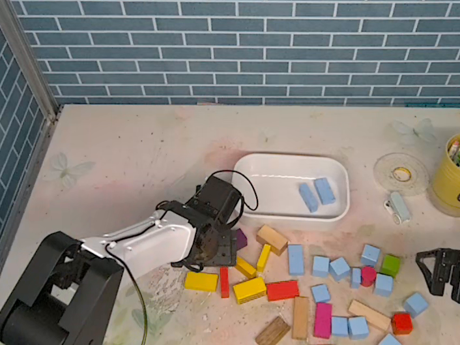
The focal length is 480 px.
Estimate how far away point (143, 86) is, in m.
1.235
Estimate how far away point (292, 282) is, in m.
0.925
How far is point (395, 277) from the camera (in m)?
0.931
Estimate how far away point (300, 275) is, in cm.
94.0
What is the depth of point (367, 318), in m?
0.871
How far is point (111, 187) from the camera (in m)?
1.080
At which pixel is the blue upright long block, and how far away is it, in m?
(295, 252), 0.966 m
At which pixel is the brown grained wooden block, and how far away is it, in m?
(268, 339), 0.853 m
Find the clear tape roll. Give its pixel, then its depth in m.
(401, 173), 1.110 m
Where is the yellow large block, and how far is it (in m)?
(246, 291), 0.896 m
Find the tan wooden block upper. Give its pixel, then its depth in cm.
(268, 235), 97.5 cm
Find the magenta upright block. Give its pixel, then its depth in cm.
(322, 313), 89.0 cm
